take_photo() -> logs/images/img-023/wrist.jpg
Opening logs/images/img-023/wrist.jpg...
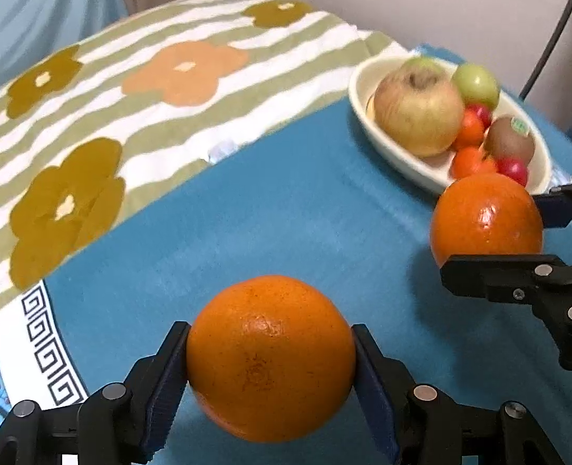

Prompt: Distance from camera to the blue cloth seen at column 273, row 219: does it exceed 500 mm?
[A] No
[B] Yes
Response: [A]

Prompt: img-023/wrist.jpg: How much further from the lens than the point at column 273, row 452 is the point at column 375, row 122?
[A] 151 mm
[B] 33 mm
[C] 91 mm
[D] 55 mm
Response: [C]

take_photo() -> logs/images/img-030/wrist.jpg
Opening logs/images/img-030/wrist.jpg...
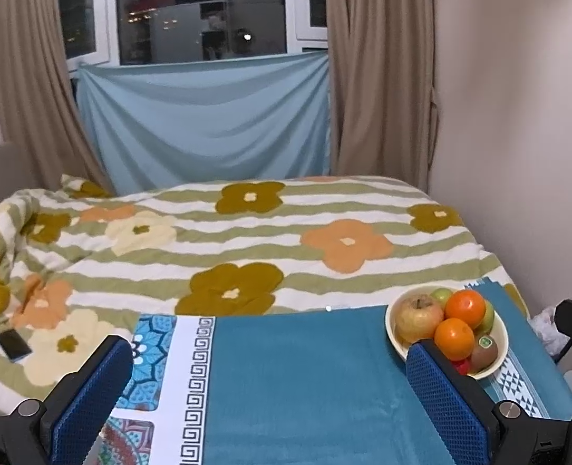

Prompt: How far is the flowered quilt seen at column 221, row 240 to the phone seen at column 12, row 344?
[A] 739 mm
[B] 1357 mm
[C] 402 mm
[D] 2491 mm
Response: [A]

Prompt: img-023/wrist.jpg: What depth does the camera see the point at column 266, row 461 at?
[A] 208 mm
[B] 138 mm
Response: [B]

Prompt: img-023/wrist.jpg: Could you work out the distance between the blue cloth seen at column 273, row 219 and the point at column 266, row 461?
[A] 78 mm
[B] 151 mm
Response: [B]

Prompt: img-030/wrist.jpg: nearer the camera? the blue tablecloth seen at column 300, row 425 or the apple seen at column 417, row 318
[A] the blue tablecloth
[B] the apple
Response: [A]

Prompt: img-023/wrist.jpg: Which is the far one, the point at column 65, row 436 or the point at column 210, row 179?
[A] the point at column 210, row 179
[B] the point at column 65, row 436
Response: [A]

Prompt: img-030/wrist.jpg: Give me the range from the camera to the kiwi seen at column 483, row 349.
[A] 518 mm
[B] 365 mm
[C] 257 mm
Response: [B]

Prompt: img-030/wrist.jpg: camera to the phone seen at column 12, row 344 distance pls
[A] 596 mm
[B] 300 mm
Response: [A]

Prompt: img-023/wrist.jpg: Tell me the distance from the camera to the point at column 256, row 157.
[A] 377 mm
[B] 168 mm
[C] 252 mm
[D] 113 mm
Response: [C]

